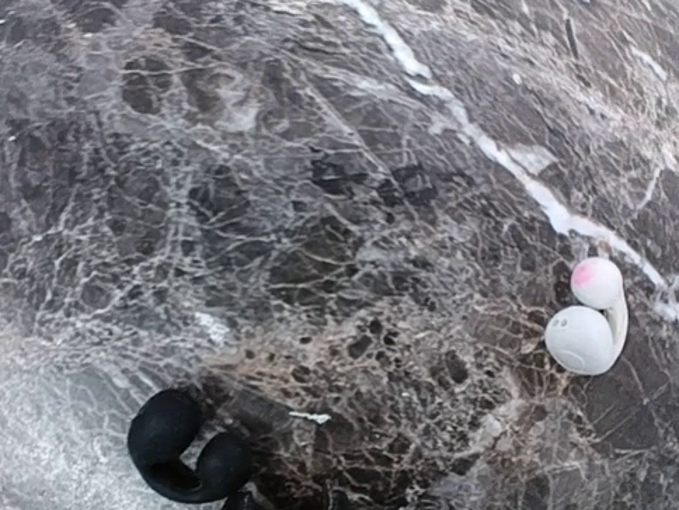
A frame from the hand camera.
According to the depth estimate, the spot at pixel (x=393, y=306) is 0.11 meters from the camera.
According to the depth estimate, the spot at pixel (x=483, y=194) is 0.11 meters from the camera.
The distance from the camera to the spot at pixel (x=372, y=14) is 0.12 meters.
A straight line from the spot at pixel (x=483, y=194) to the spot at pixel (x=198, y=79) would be 0.08 meters long.
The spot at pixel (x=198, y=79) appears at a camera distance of 0.12 meters.
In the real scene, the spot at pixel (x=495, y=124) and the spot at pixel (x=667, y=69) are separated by 0.08 meters, point to point.
